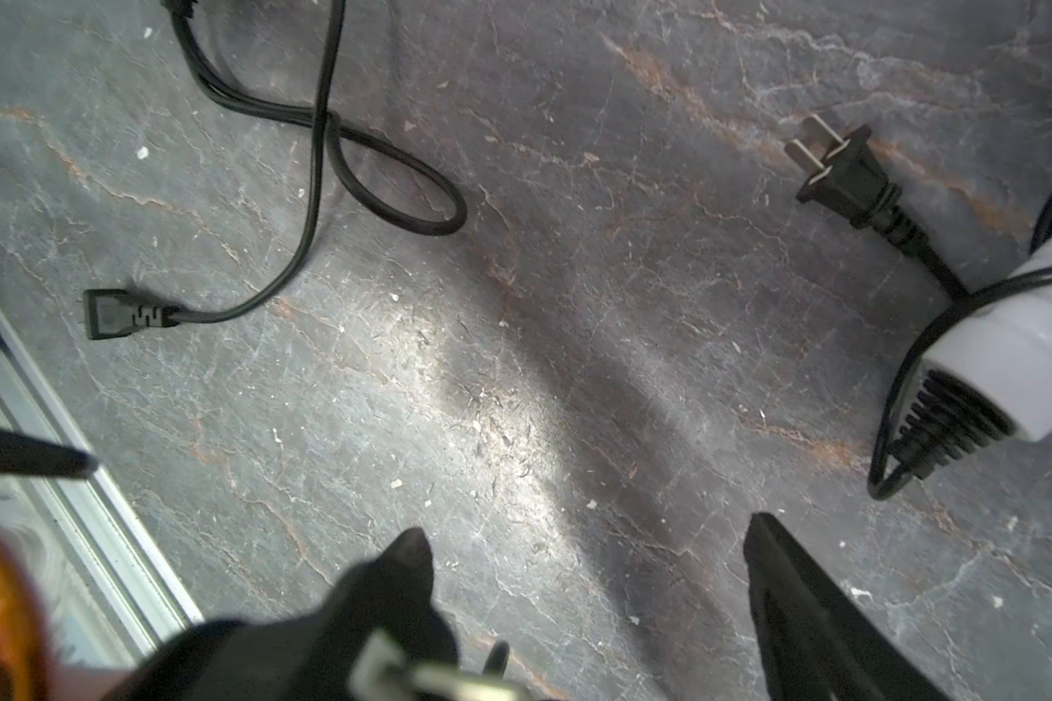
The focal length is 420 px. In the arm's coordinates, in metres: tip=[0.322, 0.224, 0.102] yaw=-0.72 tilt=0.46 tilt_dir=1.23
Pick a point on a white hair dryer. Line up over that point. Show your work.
White hair dryer: at (1048, 342)
Spot straight below the gripper: (619, 436)
Gap right in the image ≈ 0.121 m
Gap up in the image ≈ 0.046 m
Image right, in the arm's axes = (cos(yaw), sin(yaw)) = (cos(-0.72), sin(-0.72)) = (0.752, -0.659)
Image up, in the arm's axes = (-sin(yaw), cos(yaw)) = (0.659, 0.752)
Move = gap right * image right + gap up * image up = 0.121 * (0.752, -0.659) + 0.046 * (0.659, 0.752) = (0.121, -0.045) m
Goal = tip + move = (0.322, 0.224) + (0.121, -0.045) = (0.443, 0.179) m
Length of the move = sqrt(0.121^2 + (-0.045)^2) = 0.129 m
Lined up before the move (within 0.02 m)? 0.129 >= 0.02, so no
